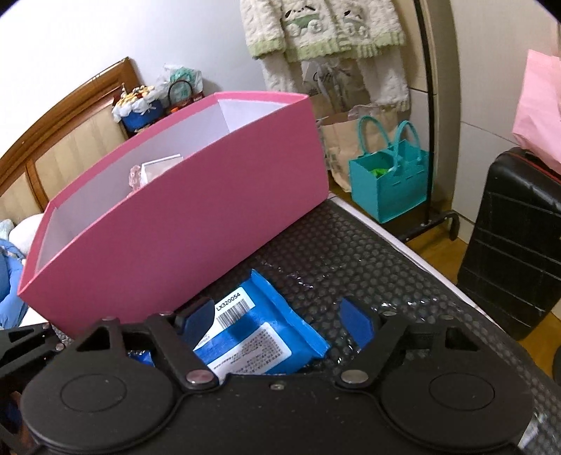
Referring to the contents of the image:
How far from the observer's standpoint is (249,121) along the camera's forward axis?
0.981 ft

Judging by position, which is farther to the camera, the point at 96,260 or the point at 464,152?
the point at 464,152

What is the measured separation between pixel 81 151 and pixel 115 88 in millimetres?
368

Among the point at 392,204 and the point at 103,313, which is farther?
the point at 392,204

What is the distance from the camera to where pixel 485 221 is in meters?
0.519

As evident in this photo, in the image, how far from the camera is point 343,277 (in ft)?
0.636

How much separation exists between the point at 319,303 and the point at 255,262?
72 mm

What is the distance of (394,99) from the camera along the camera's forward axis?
86.9 centimetres

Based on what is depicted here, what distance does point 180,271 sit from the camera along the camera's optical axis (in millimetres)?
200

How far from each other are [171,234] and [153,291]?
52 millimetres

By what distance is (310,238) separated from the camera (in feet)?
0.760

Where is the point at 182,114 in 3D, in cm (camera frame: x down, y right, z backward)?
(-17.8, -13.1, -31.3)

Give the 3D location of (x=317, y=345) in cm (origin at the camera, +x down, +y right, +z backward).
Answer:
(6.0, 2.3, -14.4)

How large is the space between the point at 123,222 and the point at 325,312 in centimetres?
15.2

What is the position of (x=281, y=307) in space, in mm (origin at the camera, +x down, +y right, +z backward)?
(42, 3, -168)

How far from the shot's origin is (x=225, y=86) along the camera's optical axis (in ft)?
3.953

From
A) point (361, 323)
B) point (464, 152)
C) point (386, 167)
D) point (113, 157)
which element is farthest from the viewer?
point (386, 167)

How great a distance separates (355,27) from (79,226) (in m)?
0.951

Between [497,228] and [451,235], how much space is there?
0.460m

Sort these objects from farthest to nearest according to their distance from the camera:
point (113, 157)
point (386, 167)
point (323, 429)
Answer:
1. point (386, 167)
2. point (113, 157)
3. point (323, 429)

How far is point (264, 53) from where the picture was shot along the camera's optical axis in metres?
0.650

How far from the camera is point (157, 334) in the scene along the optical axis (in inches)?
3.04

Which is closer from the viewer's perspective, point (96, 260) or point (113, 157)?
point (96, 260)
